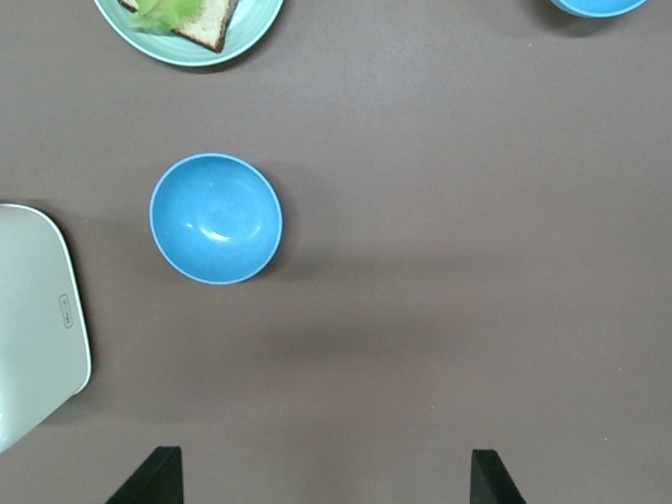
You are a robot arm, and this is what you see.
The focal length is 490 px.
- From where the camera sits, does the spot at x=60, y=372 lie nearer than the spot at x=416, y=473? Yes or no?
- Yes
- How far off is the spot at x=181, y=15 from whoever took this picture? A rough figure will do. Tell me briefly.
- About 19 in.
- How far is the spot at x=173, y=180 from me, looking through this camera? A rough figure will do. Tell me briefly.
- About 20 in.
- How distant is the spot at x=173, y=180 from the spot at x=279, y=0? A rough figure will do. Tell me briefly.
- Around 8 in.
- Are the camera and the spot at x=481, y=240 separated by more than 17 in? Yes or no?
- Yes
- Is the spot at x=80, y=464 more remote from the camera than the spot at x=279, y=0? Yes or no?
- Yes
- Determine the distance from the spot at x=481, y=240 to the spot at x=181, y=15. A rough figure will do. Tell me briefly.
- About 15 in apart.
